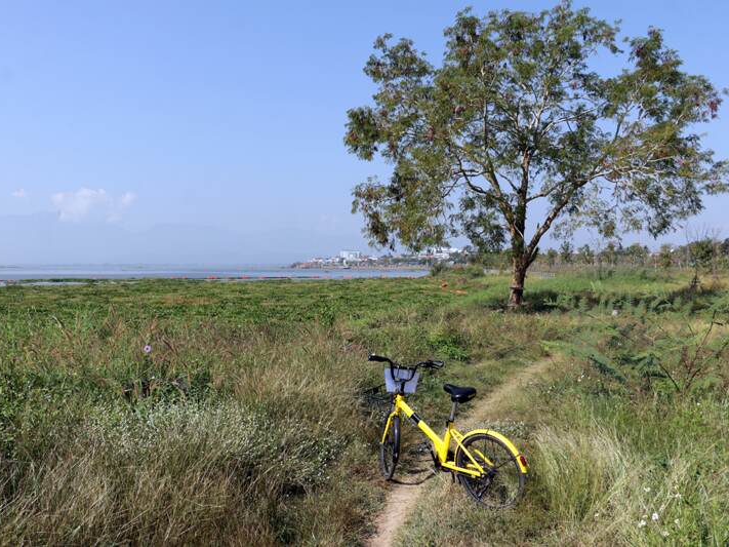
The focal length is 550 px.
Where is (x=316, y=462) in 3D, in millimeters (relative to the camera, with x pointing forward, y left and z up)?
(5519, 482, -1889)

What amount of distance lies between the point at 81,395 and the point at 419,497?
3.63 metres

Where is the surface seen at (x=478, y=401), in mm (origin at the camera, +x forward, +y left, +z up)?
(8676, -1796, -2022)

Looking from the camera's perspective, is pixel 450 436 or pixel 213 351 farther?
pixel 213 351

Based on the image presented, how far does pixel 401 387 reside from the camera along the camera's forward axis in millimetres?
5587

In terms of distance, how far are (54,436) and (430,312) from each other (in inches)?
528

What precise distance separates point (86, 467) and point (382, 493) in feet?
8.87

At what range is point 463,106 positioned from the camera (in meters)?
18.3

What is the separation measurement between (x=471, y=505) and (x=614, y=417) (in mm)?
1896

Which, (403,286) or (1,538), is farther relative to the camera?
(403,286)

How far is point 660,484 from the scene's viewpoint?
12.9ft

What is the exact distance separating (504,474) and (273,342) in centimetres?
606

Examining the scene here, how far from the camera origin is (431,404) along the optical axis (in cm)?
830

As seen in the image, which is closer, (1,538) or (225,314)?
(1,538)

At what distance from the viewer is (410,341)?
38.2ft

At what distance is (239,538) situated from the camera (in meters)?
3.92

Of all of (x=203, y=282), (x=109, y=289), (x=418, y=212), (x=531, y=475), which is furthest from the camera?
(x=203, y=282)

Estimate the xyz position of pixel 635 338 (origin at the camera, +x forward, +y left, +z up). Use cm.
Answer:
(810, -399, -95)

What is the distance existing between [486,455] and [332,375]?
313 cm

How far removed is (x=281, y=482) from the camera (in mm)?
4974

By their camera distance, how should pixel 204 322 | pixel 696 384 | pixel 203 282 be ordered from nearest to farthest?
pixel 696 384 → pixel 204 322 → pixel 203 282

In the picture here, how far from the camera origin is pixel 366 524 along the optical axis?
476 centimetres

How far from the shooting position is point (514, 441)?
5989 millimetres
